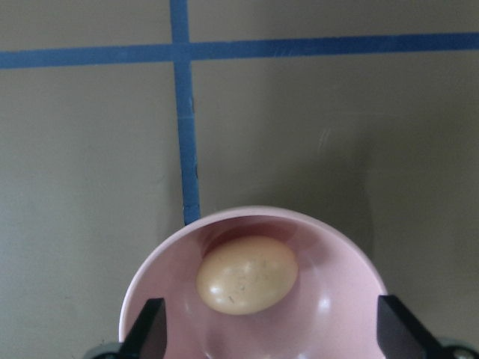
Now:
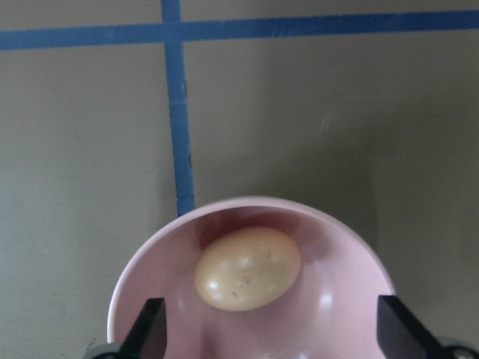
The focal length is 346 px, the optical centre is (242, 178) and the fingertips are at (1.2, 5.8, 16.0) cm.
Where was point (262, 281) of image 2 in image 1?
[259, 287]
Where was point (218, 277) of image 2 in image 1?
[220, 282]
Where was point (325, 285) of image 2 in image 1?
[323, 290]
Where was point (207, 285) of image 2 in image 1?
[209, 290]
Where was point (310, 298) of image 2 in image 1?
[309, 302]
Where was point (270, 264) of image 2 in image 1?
[267, 271]
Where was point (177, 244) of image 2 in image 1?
[183, 251]
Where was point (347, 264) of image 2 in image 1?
[344, 270]
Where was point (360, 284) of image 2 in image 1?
[357, 289]
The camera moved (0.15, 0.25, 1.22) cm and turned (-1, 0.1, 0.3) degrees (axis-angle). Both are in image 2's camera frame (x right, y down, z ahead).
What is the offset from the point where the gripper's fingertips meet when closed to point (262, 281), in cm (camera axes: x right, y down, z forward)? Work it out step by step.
Same point in image 1: (259, 287)
Lens distortion: small
Corrected for the turn = (259, 287) rotated by (1, -0.1, -0.3) degrees = (259, 280)
Shift in x = 259 − 262 = -3 px, too small to triangulate
Depth ≈ 18.1 cm
Right of the camera = (x − centre x) × depth / focal length = (262 − 242) × 18.1 / 346 = 1.0 cm
Down from the camera = (y − centre y) × depth / focal length = (281 − 178) × 18.1 / 346 = 5.4 cm
From the fingertips = (right, down, depth) − fingertips = (1.0, 5.4, 18.1) − (1.2, 5.8, 16.0) = (-0.2, -0.4, 2.1) cm
Between the fingers? no
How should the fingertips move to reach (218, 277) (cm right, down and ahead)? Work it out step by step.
Same point in image 1: (220, 282)
Lens distortion: small
Corrected for the turn = (220, 282) rotated by (1, -0.1, -0.3) degrees = (220, 276)
Shift in x = 220 − 218 = 2 px, too small to triangulate
Depth ≈ 18.1 cm
Right of the camera = (x − centre x) × depth / focal length = (218 − 242) × 18.1 / 346 = -1.3 cm
Down from the camera = (y − centre y) × depth / focal length = (277 − 178) × 18.1 / 346 = 5.2 cm
From the fingertips = (right, down, depth) − fingertips = (-1.3, 5.2, 18.1) − (1.2, 5.8, 16.0) = (-2.5, -0.6, 2.1) cm
Between the fingers? no
